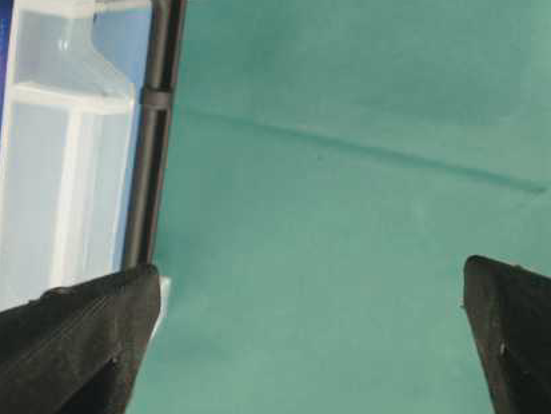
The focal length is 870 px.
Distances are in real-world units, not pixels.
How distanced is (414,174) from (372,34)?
5.9cm

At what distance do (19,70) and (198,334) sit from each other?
0.689ft

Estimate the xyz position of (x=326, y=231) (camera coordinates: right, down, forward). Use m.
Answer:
(0.021, 0.010, 0.366)

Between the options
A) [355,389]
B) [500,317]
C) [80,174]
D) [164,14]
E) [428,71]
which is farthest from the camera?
[355,389]

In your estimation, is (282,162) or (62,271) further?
(282,162)

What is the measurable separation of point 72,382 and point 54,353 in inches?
0.48

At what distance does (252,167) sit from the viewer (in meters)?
0.364

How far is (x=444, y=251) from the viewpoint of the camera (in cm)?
36.1

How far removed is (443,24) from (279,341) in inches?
5.91

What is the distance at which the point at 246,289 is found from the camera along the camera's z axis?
1.233 ft

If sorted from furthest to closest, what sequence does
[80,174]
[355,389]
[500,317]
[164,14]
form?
[355,389], [164,14], [80,174], [500,317]

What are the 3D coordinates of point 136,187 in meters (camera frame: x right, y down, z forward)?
(-0.042, -0.006, 0.265)

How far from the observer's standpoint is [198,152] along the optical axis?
365 millimetres

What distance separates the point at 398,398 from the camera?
378mm

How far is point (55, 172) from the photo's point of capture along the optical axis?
0.197 meters

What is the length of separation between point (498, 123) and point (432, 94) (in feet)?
0.095

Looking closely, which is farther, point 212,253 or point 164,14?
point 212,253

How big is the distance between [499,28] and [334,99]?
0.231 feet

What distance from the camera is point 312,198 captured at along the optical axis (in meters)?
0.363

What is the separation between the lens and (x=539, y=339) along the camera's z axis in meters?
0.119

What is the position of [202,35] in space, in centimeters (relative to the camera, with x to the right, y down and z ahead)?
(-2.9, -6.9, 35.4)

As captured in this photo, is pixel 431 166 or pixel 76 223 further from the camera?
pixel 431 166

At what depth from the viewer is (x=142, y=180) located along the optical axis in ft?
0.866
